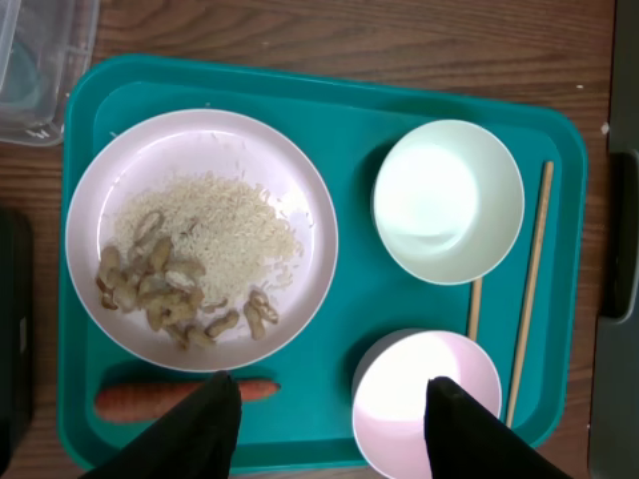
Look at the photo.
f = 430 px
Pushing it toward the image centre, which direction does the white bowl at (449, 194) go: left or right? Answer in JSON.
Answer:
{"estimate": "left"}
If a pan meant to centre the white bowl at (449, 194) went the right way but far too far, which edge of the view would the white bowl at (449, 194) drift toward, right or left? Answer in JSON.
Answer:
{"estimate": "left"}
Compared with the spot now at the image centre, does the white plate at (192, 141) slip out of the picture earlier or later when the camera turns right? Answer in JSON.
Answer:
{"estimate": "earlier"}
